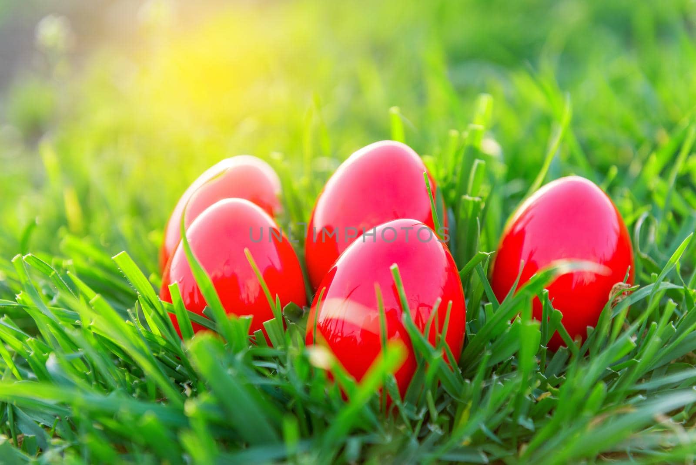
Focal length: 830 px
[INFO] estimated depth of the glossy red egg at (x=361, y=301): 23.1 centimeters
[INFO] distance between the glossy red egg at (x=361, y=301) and pixel (x=362, y=365): 1.8 centimeters
[INFO] pixel (x=131, y=379) / pixel (x=418, y=195) distance: 10.6 centimeters
[INFO] camera-to-pixel (x=532, y=259) distance: 25.7 centimeters
[INFO] camera depth of pixel (x=131, y=379): 25.6 centimeters
[INFO] camera range to pixel (x=418, y=195): 26.5 centimeters
[INFO] pixel (x=362, y=365) depth: 23.3 centimeters
